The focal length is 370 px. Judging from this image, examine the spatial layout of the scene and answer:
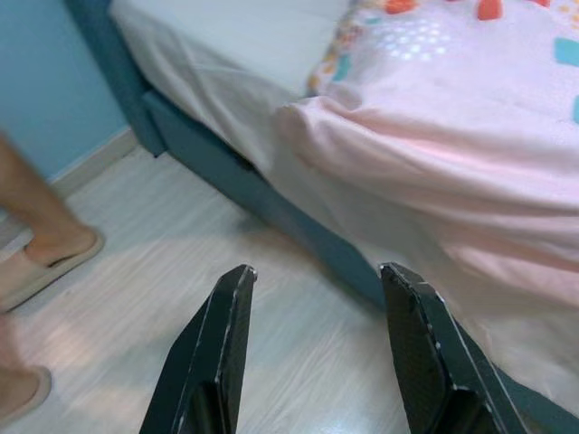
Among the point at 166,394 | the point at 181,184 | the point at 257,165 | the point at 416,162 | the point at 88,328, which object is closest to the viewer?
the point at 166,394

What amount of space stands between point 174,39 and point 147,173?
0.48 meters

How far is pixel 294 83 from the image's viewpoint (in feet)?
1.58

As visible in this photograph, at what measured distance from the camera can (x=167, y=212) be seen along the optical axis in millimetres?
905

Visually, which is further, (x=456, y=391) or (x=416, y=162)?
(x=416, y=162)

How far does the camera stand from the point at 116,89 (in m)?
0.82

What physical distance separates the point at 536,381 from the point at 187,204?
2.507 feet

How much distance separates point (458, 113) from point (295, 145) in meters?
0.13

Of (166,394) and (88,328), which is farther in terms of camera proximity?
(88,328)

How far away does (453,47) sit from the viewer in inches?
11.93

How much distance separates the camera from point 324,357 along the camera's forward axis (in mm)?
706

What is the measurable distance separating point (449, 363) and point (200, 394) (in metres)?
0.05

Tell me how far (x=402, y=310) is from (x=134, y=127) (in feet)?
3.10

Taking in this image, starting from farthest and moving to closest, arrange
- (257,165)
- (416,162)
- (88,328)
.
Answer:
(88,328), (257,165), (416,162)

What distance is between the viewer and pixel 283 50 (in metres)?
0.52

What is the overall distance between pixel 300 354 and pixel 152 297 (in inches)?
13.32

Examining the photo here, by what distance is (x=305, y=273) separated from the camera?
2.663 ft

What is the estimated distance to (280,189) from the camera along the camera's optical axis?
0.58m

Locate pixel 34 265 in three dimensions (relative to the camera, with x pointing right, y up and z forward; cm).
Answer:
(-54.8, -10.6, 78.7)

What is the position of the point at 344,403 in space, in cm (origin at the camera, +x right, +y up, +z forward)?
(9.7, -33.8, 65.9)

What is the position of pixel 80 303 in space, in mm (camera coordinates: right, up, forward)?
(-450, -188, 790)

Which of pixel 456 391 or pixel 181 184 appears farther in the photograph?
pixel 181 184

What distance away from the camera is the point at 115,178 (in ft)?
3.15
